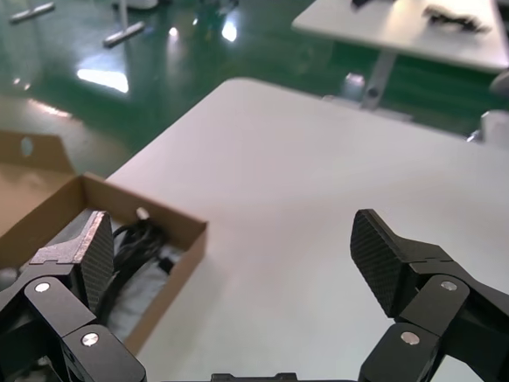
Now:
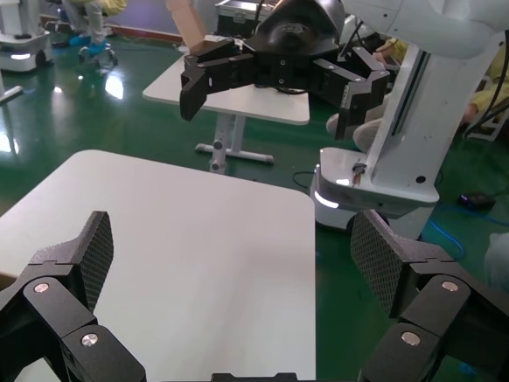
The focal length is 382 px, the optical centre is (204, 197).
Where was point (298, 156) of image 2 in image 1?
[441, 120]
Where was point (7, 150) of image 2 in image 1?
[125, 88]
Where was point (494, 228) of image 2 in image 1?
out of view
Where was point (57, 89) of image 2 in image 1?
[173, 30]
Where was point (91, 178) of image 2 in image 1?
[245, 111]
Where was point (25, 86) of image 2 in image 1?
[146, 23]
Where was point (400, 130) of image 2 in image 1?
out of view
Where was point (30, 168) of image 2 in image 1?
[145, 106]
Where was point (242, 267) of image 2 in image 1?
[456, 244]
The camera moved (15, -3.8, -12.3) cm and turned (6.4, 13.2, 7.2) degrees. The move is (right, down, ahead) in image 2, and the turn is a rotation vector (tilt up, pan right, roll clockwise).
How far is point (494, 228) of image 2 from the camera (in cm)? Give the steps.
In image 1: out of view, so can't triangulate
Depth by eye ≈ 232.8 cm
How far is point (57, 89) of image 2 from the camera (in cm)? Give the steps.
In image 1: (173, 30)
Lens distortion: small
With the camera's turn undone = (173, 30) rotated by (-6.4, -13.2, -7.2) degrees = (66, 82)
Parallax in x = 66 - 57 = 9 px, too small to triangulate
Depth by eye ≈ 344.8 cm
